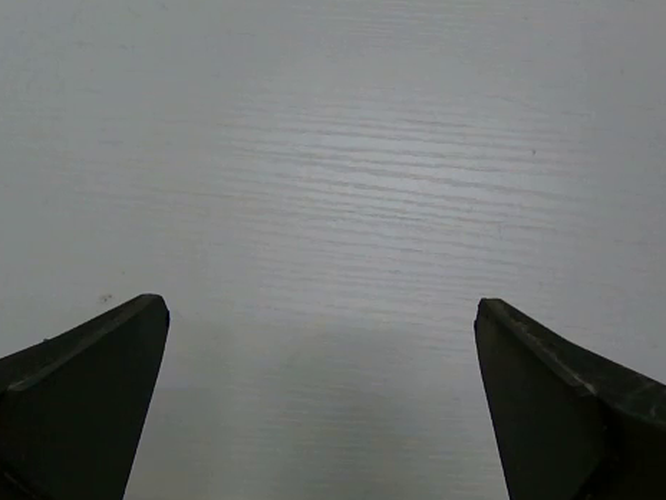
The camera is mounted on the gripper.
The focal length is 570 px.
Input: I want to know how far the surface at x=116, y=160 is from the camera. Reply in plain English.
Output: It's 23.5 cm away.
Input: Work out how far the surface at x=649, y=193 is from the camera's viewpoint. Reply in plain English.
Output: The camera is 23.8 cm from the surface at x=649, y=193.
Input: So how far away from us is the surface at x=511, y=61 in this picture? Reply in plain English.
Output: Its depth is about 24.6 cm.
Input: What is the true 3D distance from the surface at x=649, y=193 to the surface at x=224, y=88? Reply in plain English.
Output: It comes to 18.7 cm.
